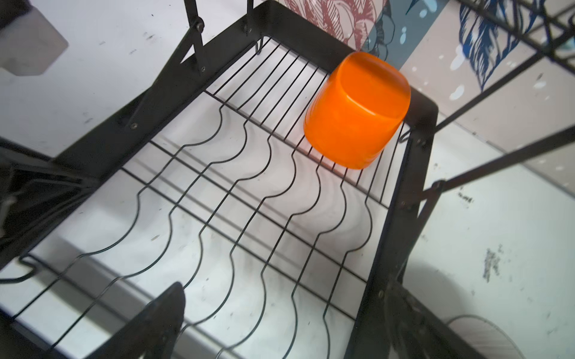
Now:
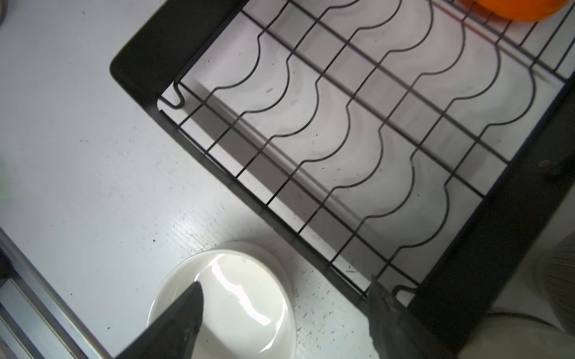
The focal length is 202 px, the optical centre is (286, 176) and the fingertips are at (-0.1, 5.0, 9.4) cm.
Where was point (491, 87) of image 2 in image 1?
[343, 219]
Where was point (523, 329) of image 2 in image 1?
out of view
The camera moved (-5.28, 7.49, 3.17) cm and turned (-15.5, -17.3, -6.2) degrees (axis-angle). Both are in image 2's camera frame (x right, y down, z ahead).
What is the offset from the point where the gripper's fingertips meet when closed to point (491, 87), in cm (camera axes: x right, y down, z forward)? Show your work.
Same point in image 1: (343, 219)
Lens distortion: small, but non-square pixels can throw off triangulation
Depth by eye ≈ 18.7 cm
Right of the camera ≈ 19.1 cm
Down from the camera ≈ -7.8 cm
From the fingertips = (right, down, depth) - fingertips = (19.1, -7.8, 18.7) - (-0.1, 5.0, 9.4) = (19.2, -12.8, 9.3) cm
Between the fingers? no
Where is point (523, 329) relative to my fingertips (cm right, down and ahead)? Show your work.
Same point in image 1: out of view, so can't triangulate
Depth by eye ≈ 12.1 cm
Right of the camera ≈ 14.2 cm
Down from the camera ≈ 8.6 cm
From the fingertips = (right, down, depth) - fingertips = (14.2, 8.6, 12.1) - (-0.1, 5.0, 9.4) = (14.3, 3.6, 2.7) cm
Between the fingers? no
